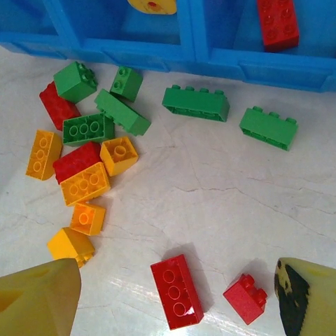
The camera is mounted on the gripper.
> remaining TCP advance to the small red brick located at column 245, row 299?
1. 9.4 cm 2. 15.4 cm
1.
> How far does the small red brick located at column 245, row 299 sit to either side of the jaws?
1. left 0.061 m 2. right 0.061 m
2.
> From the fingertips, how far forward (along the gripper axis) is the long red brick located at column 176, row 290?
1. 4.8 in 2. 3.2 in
1.
